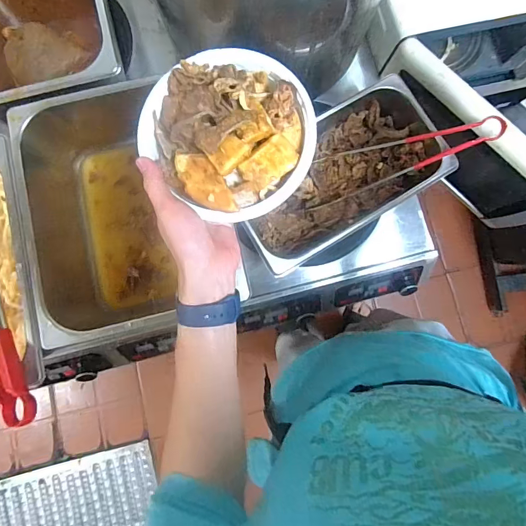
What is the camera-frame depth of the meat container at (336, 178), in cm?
61.7
